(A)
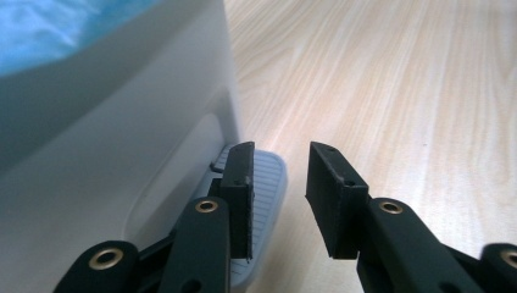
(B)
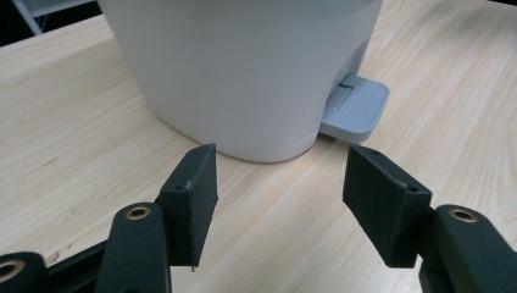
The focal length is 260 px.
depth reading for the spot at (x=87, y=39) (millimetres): 360
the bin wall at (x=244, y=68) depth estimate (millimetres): 143
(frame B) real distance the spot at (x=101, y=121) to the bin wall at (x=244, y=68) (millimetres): 170
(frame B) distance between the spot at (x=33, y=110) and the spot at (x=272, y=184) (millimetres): 247
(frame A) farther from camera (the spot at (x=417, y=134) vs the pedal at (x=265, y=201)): spot at (x=417, y=134)
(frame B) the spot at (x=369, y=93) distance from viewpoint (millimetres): 208
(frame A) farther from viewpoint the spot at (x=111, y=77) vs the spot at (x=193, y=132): spot at (x=193, y=132)
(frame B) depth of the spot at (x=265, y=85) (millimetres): 150
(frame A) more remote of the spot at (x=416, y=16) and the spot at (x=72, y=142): spot at (x=416, y=16)
